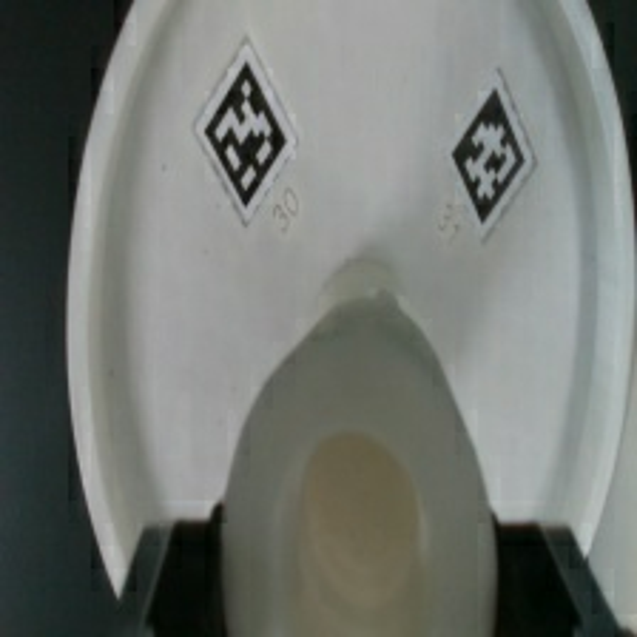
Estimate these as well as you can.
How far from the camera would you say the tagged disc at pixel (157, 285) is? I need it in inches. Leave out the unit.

7

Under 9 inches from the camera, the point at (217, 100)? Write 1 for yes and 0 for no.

1

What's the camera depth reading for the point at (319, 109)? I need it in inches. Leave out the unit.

6

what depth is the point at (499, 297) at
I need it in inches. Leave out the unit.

7

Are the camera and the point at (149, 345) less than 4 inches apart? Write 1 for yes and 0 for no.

0

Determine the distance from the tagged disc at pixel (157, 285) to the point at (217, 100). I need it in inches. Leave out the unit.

2

